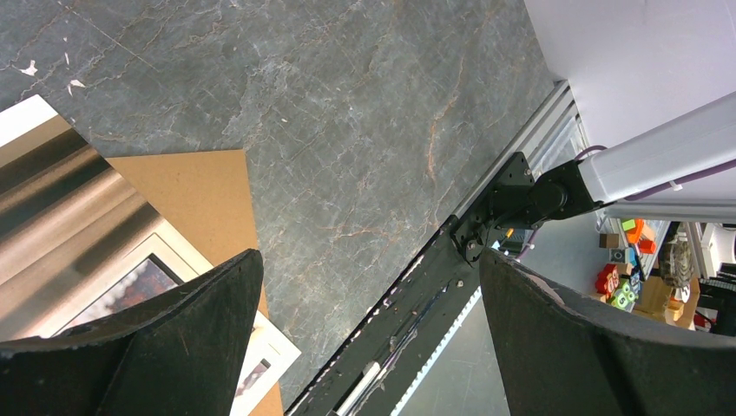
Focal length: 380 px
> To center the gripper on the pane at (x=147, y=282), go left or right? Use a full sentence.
Compared with the jaws, the pane at (x=147, y=282) is off to the left.
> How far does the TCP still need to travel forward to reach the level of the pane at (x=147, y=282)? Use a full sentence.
The approach depth from the fingertips to the pane at (x=147, y=282) is about 6.3 cm.
